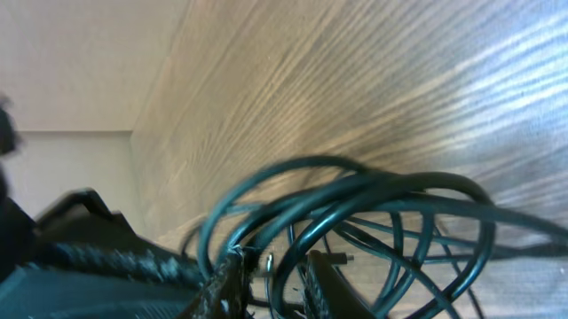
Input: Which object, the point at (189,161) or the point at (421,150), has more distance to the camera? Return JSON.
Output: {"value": "point at (189,161)"}
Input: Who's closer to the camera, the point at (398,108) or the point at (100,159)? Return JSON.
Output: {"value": "point at (398,108)"}
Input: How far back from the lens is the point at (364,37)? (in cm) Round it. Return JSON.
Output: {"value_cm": 26}
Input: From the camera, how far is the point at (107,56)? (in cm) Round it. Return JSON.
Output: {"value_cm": 62}
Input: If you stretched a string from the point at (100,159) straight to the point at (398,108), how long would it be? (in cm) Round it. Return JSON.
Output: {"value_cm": 100}
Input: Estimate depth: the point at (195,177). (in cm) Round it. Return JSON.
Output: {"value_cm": 58}
